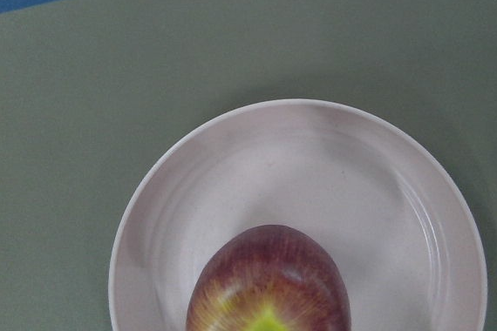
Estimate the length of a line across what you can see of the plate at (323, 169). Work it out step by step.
Actual span ~ 18.7 cm
Opposite edges: (124, 215), (471, 215)
Span in pixels = 471 - 124 = 347 px
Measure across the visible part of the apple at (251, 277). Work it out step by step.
Actual span ~ 6.4 cm
Opposite edges: (200, 277), (340, 277)
Span in pixels = 340 - 200 = 140 px
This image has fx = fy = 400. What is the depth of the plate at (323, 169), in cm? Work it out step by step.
Distance from the camera = focal length * actual span / span in pixels = 400 * 18.7 / 347 = 21.6 cm
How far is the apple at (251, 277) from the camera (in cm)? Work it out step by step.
Distance from the camera = focal length * actual span / span in pixels = 400 * 6.4 / 140 = 18.3 cm
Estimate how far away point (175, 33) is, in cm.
24.5
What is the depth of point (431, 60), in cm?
24.3
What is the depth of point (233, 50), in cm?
24.4
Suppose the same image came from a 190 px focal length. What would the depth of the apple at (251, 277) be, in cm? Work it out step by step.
Distance from the camera = focal length * actual span / span in pixels = 190 * 6.4 / 140 = 8.7 cm
